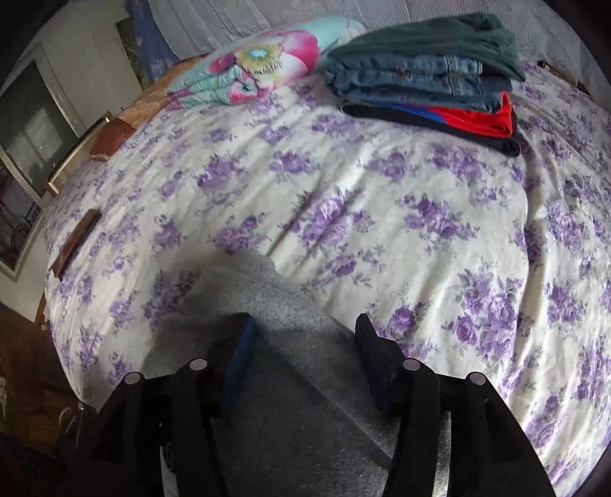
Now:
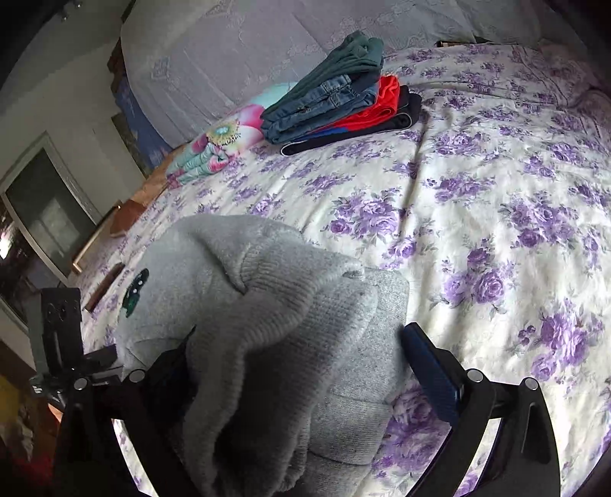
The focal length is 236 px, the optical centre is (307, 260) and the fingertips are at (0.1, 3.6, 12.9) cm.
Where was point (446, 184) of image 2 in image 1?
[556, 294]
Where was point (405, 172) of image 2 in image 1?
[526, 252]
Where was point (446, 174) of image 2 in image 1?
[557, 277]
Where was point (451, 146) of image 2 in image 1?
[560, 227]
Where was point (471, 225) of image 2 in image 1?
[562, 365]
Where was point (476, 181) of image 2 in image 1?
[575, 303]
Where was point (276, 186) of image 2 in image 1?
[350, 176]
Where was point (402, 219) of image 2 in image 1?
[518, 336]
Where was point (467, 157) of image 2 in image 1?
[571, 256]
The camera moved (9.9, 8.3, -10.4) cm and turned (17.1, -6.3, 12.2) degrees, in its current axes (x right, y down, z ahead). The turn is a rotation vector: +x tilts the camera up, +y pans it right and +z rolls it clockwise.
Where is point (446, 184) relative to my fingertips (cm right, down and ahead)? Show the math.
In image 1: (556, 294)
Lens distortion: too large to triangulate
Depth by eye ≈ 18.2 cm
Right of the camera ≈ 12.8 cm
Down from the camera ≈ -7.0 cm
Offset = (right, down, depth) − fingertips = (12.8, -7.0, 18.2) − (0.1, 3.6, 12.9) = (12.7, -10.6, 5.3) cm
Between the fingers? no
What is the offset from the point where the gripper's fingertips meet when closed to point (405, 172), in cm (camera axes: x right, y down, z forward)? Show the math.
In image 1: (526, 252)
Lens distortion: too large to triangulate
Depth by eye ≈ 22.2 cm
Right of the camera ≈ 10.4 cm
Down from the camera ≈ -9.3 cm
Offset = (right, down, depth) − fingertips = (10.4, -9.3, 22.2) − (0.1, 3.6, 12.9) = (10.3, -12.9, 9.3) cm
Between the fingers? no
